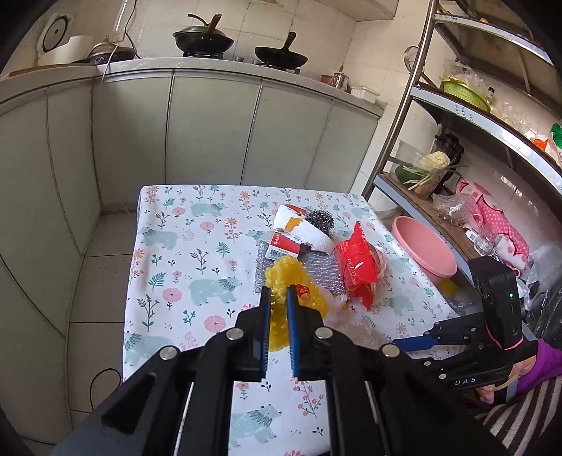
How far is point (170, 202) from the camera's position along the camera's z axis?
1.115ft

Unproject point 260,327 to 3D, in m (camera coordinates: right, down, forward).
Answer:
(-0.008, 0.036, 0.083)

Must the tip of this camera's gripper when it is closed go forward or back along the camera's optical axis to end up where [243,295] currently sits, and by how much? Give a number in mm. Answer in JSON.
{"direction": "forward", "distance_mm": 118}

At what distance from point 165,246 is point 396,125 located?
80.0cm

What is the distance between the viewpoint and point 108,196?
2.690 ft

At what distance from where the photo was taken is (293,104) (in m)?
0.894

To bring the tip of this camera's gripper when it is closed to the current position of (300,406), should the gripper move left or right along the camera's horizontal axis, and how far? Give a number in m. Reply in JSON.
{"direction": "right", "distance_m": 0.020}

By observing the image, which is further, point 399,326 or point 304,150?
point 304,150

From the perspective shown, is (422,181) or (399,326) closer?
(399,326)

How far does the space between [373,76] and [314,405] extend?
1.636 meters

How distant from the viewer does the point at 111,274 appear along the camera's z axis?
66.6cm

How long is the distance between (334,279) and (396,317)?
0.117 m

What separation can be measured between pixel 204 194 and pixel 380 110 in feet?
4.002

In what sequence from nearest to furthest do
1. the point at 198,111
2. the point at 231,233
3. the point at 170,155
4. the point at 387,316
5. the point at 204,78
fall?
the point at 387,316 < the point at 231,233 < the point at 204,78 < the point at 198,111 < the point at 170,155

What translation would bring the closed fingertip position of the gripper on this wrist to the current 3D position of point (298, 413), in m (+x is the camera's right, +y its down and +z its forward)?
(0.018, 0.128, 0.021)

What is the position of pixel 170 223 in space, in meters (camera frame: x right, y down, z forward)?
(-0.170, -0.024, 0.308)

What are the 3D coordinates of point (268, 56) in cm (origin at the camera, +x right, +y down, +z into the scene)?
(-5.6, -97.4, 85.0)

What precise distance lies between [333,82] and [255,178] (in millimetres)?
852

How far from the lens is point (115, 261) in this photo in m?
0.714

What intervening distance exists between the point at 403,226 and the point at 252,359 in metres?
0.601

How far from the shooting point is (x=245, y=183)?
3.658 ft

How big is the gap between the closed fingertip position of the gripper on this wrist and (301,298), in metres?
0.017

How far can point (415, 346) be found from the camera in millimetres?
196

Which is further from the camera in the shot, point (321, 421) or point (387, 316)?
point (387, 316)

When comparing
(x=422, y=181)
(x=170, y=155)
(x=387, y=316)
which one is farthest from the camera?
(x=170, y=155)

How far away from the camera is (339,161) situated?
4.014ft

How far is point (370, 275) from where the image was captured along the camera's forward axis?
19.4 centimetres
